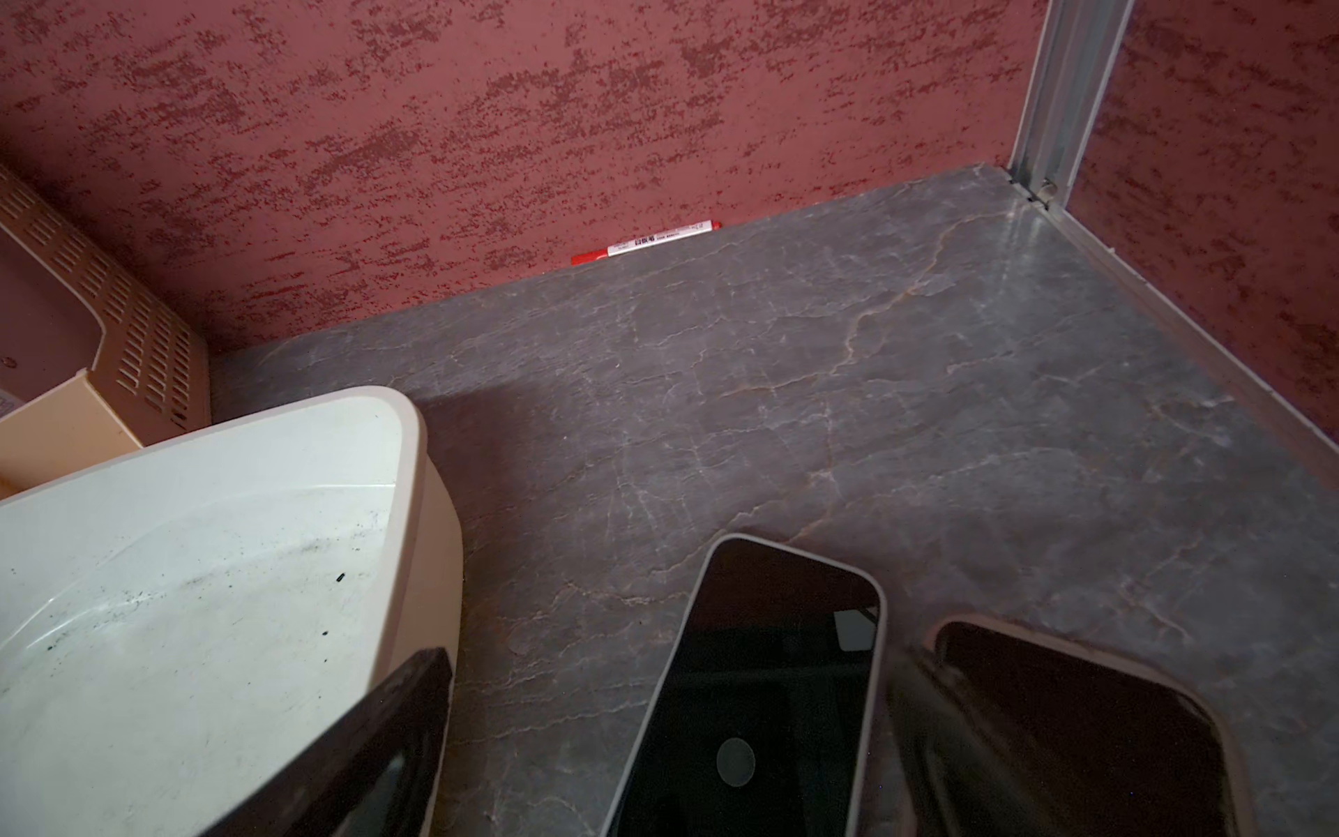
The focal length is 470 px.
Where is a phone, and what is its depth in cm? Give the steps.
Pixel: (750, 748)
Opposite edges: (659, 680), (868, 743)
Apparent size = sqrt((868 - 659)**2 + (743 - 680)**2) = 218 px
True size ~ 7.7 cm
Distance from the camera = focal length * true size / apparent size = 470 * 7.7 / 218 = 16.6 cm
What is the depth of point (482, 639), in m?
0.225
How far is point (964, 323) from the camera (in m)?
0.276
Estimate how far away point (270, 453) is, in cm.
26.0
